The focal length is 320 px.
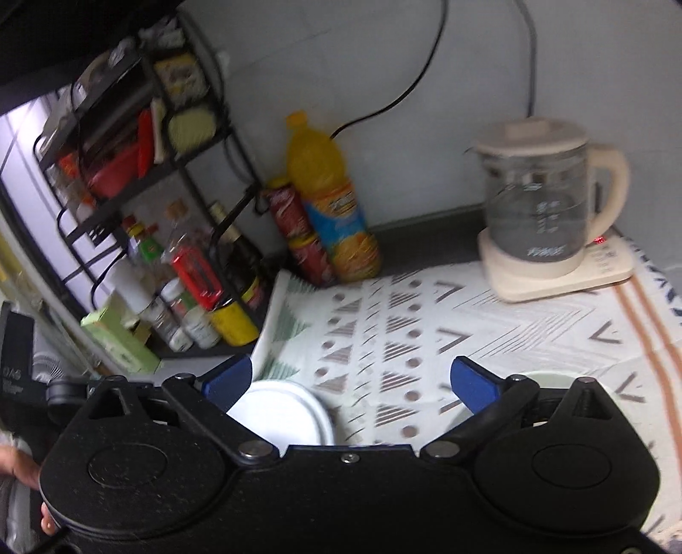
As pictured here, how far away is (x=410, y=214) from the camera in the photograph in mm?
535

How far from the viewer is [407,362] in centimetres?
36.9

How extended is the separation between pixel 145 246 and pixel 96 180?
6.09 inches

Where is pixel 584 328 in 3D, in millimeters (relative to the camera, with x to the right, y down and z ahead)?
(278, 56, 299)

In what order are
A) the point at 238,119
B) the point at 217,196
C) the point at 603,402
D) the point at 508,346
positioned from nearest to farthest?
the point at 603,402 < the point at 508,346 < the point at 238,119 < the point at 217,196

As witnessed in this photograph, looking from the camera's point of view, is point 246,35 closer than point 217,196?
Yes

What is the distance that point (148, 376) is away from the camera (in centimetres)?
53.4

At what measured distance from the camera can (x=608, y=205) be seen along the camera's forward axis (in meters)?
0.312

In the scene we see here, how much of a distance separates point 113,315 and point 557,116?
848mm

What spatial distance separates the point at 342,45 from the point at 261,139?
20.1 centimetres

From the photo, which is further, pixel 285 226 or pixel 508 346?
pixel 285 226

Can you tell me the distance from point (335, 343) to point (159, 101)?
1.332 feet

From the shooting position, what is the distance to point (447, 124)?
423 millimetres

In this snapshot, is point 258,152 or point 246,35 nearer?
point 246,35

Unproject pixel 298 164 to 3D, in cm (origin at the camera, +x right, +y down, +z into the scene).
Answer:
(-7.1, -16.1, 41.1)

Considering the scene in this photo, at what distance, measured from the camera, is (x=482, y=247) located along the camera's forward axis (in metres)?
0.444

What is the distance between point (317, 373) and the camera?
0.405 meters

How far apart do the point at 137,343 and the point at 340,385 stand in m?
0.431

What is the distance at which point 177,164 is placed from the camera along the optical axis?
32.5 centimetres

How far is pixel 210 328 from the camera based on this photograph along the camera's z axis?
51.0 centimetres

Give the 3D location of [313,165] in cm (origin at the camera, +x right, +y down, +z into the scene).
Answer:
(-4.8, -15.8, 40.8)

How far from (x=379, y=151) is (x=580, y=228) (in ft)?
1.036

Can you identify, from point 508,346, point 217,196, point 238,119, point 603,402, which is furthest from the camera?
point 217,196
